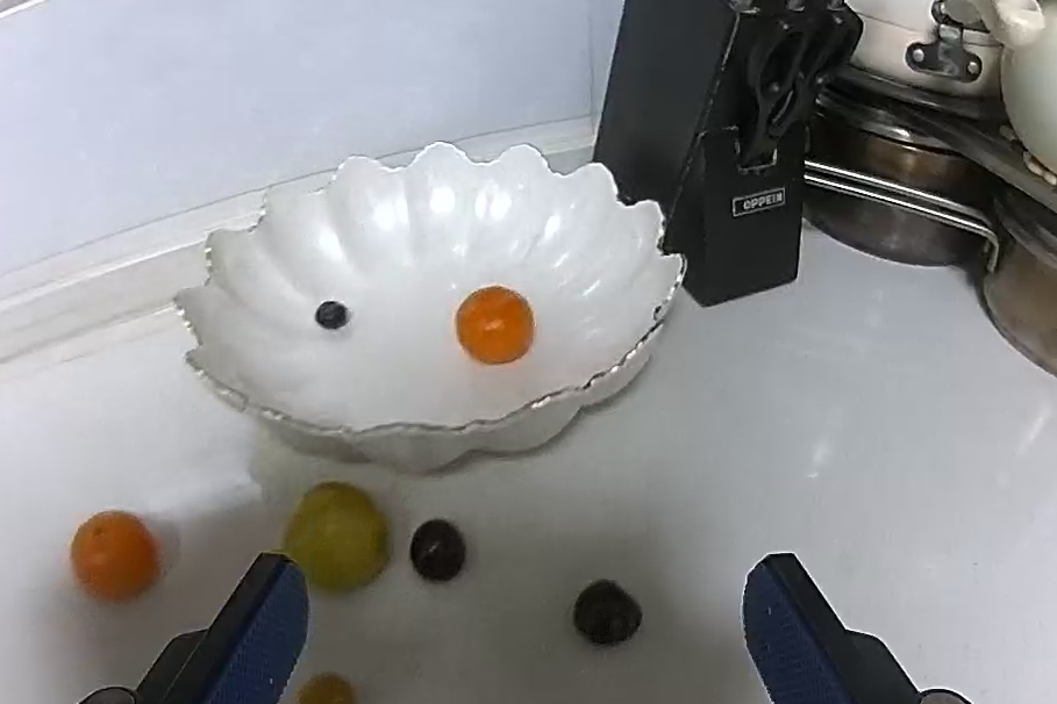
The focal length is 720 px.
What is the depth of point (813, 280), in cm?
48.0
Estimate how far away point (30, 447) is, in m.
0.385
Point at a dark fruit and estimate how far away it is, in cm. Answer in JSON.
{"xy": [608, 616], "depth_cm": 27.6}
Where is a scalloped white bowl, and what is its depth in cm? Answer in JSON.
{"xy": [395, 243], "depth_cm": 49.3}
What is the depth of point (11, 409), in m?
0.414
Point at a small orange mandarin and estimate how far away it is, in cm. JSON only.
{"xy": [492, 322], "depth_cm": 39.6}
